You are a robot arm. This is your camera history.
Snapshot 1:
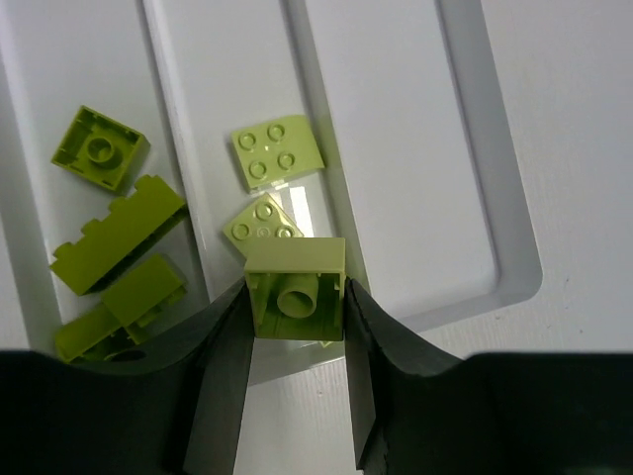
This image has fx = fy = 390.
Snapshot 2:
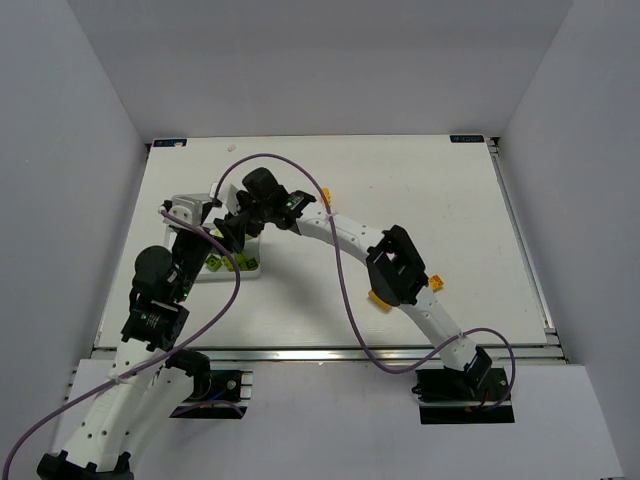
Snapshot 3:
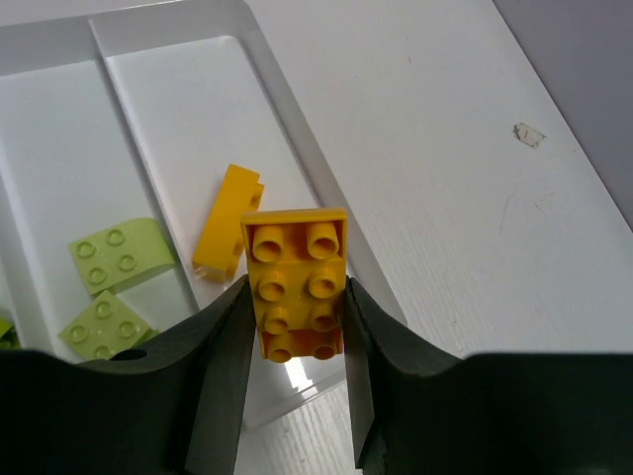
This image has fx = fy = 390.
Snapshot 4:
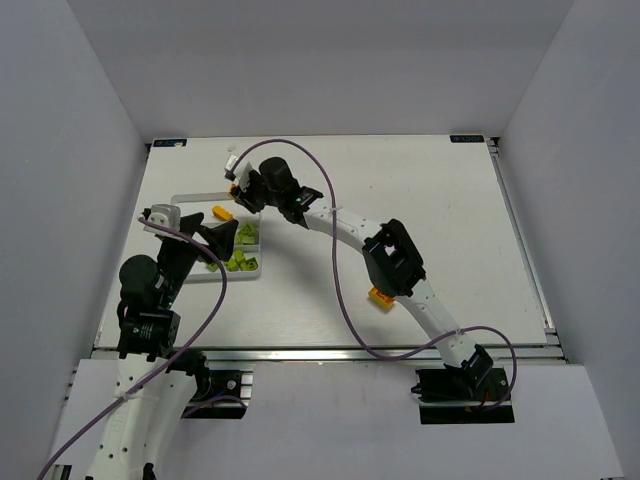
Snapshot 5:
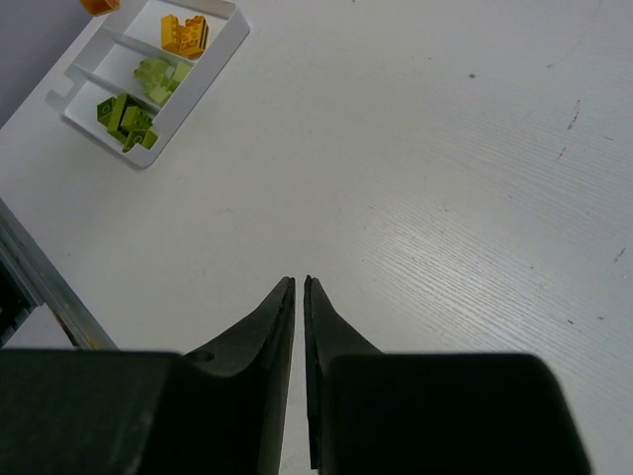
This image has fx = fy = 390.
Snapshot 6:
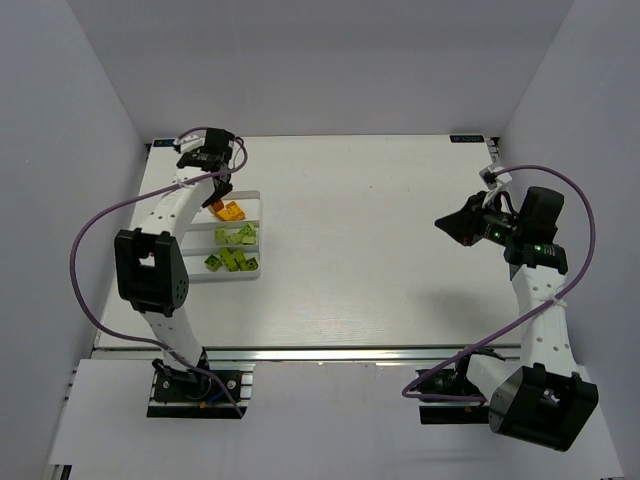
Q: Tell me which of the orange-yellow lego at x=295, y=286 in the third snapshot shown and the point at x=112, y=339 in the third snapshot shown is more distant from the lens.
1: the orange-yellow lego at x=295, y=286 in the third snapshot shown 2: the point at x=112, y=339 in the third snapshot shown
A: 2: the point at x=112, y=339 in the third snapshot shown
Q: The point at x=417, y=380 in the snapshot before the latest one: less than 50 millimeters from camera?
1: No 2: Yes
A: 2: Yes
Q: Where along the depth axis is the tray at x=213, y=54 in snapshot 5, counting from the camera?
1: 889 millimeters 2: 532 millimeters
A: 2: 532 millimeters
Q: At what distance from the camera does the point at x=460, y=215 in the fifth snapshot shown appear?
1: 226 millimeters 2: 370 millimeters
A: 2: 370 millimeters
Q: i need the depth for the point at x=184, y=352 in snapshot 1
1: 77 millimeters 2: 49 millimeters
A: 1: 77 millimeters
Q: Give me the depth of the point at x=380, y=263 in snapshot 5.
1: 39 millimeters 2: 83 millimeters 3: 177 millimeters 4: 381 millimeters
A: 4: 381 millimeters
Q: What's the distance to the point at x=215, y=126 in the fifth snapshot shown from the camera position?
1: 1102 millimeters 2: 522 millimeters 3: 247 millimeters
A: 2: 522 millimeters
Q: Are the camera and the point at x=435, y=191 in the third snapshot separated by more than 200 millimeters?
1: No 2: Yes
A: 2: Yes
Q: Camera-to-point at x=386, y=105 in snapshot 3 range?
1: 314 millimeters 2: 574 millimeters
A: 1: 314 millimeters
